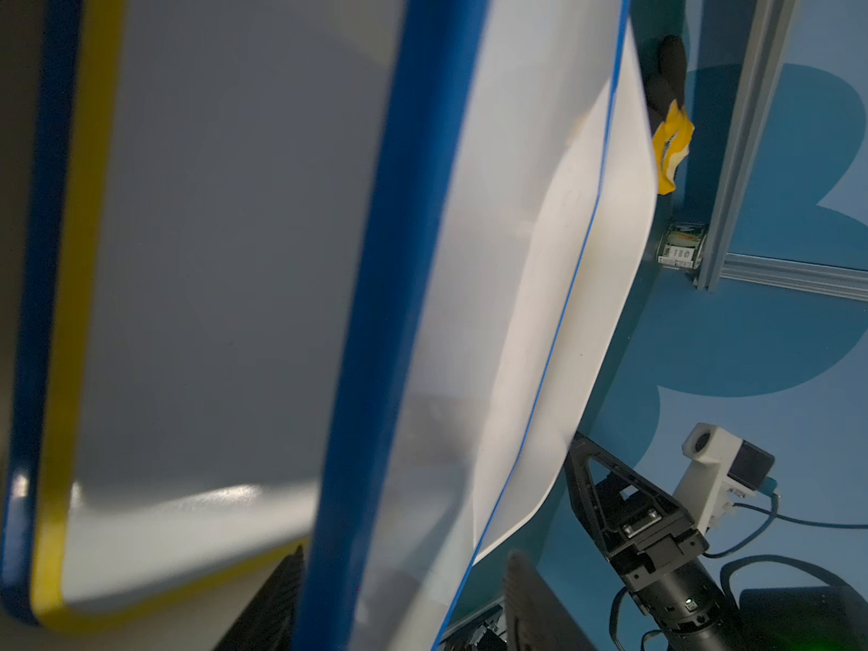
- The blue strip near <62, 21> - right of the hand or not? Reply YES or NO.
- NO
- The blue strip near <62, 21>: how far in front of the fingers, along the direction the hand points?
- 3.6 centimeters
